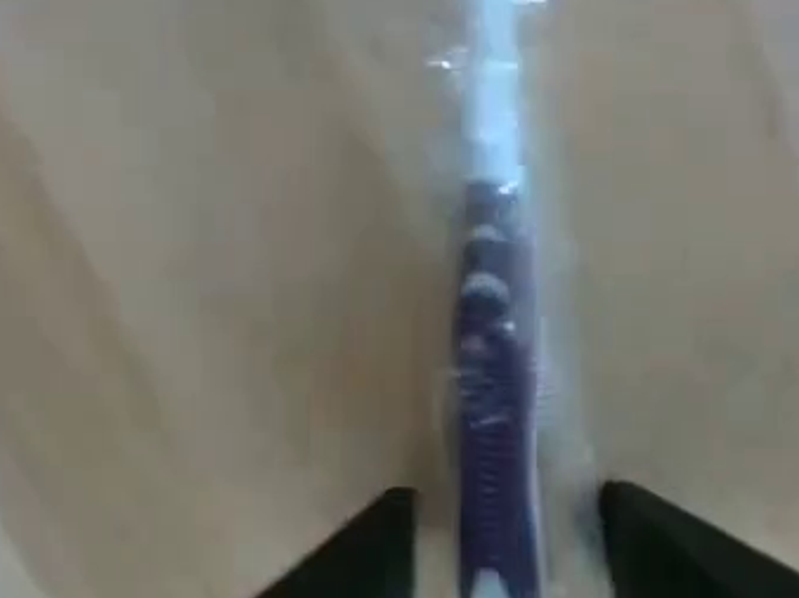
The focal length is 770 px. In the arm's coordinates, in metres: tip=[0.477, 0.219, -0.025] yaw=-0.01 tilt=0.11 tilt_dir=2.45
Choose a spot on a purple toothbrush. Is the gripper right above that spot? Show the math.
Purple toothbrush: at (490, 381)
Going straight down, the gripper lands at: (531, 525)
Error right in the picture ≈ -0.006 m
Error up in the picture ≈ 0.023 m
Picture right, in the arm's axes = (cos(yaw), sin(yaw)) = (cos(-0.01), sin(-0.01)) = (1.000, -0.010)
Picture up, in the arm's axes = (-sin(yaw), cos(yaw)) = (0.010, 1.000)
Move = error right · picture right + error up · picture up = -0.006 · (1.000, -0.010) + 0.023 · (0.010, 1.000) = (-0.006, 0.023) m
Target = tip + move = (0.477, 0.219) + (-0.006, 0.023) = (0.471, 0.242) m
Distance to move = √((-0.006)² + 0.023²) = 0.024 m
Lined up (within 0.02 m)? 0.024 ≥ 0.02, so no
